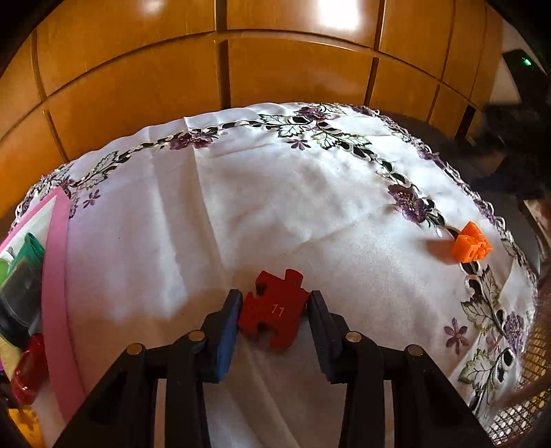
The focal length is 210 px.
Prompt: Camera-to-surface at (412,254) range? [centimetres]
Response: Maybe 15.0 cm.

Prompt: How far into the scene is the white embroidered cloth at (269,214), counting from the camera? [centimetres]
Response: The depth is 16.8 cm.

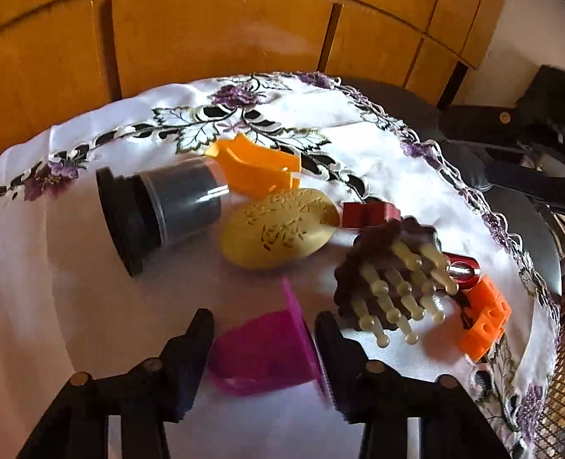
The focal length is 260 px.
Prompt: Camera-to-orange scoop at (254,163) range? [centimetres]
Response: Maybe 16.4 cm.

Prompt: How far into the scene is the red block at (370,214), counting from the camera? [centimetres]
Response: The depth is 14.5 cm.

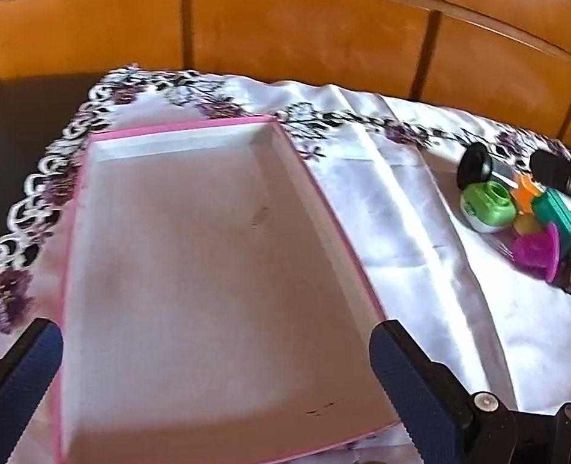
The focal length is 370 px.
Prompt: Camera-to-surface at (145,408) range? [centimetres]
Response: Maybe 18.2 cm.

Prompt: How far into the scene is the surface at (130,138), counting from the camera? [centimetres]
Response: The depth is 32.2 cm.

